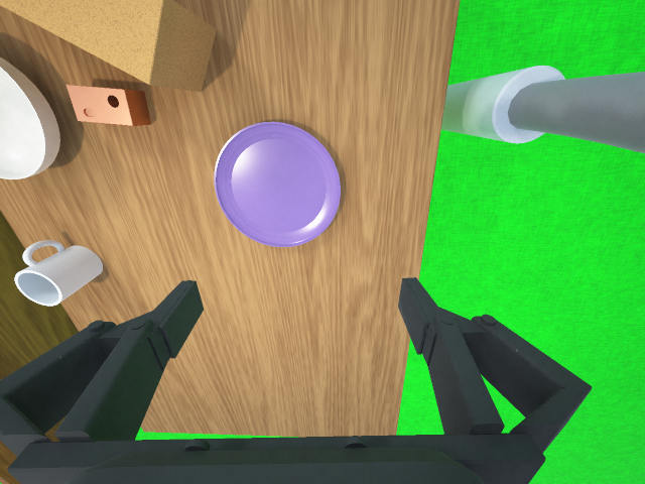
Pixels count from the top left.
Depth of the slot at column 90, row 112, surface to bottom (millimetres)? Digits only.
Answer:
3
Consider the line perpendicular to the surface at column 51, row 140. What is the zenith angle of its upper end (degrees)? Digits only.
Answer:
81
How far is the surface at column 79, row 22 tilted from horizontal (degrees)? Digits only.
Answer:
0
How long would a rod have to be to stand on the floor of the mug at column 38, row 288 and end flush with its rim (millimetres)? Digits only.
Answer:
84
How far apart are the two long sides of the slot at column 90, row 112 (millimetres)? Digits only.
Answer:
10
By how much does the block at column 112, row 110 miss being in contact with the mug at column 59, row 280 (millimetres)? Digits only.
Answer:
237
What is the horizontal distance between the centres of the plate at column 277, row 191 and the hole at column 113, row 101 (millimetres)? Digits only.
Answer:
237
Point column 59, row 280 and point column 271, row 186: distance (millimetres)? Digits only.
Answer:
388
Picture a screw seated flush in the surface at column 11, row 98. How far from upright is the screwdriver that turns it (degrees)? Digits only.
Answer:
0
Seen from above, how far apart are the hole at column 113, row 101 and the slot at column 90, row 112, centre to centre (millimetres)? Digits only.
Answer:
39
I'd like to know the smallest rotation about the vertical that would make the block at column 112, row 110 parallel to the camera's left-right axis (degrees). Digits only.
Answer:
4
